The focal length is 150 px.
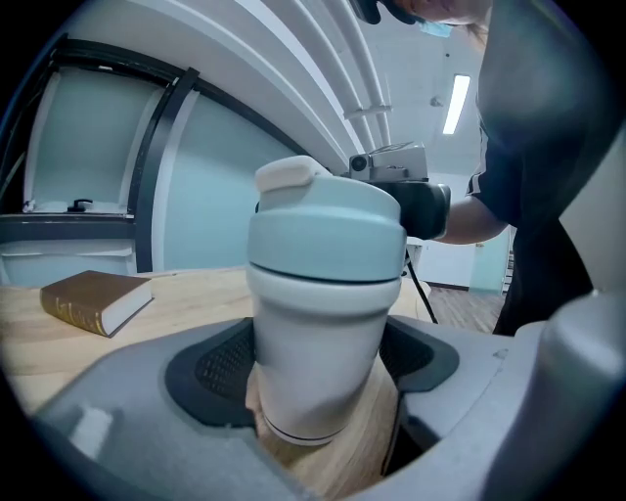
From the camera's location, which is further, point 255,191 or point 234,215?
point 255,191

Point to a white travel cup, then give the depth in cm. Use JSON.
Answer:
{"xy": [324, 328], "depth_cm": 5.0}

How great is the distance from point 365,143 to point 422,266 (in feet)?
9.368

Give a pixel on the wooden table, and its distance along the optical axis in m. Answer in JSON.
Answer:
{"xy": [191, 297], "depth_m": 0.271}

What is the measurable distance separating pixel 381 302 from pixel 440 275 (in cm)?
387.4

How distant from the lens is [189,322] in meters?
0.191

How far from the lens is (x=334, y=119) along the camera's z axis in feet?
3.731

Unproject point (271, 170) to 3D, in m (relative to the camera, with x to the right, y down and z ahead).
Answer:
(-0.018, -0.032, 0.054)

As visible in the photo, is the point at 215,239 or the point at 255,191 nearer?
the point at 215,239

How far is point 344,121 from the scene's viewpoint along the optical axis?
46.36 inches

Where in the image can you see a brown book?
(96, 297)

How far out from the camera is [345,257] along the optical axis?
4.7cm

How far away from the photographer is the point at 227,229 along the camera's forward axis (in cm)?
90.4

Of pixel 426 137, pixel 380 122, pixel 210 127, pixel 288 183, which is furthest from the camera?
pixel 426 137

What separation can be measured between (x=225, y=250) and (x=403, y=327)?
1073mm

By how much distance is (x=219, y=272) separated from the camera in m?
0.491

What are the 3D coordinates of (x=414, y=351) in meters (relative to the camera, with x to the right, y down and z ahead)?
(0.043, 0.046, 0.050)

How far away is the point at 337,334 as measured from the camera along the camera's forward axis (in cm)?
5.1

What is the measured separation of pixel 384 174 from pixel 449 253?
379.6 cm

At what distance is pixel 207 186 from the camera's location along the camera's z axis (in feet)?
2.437
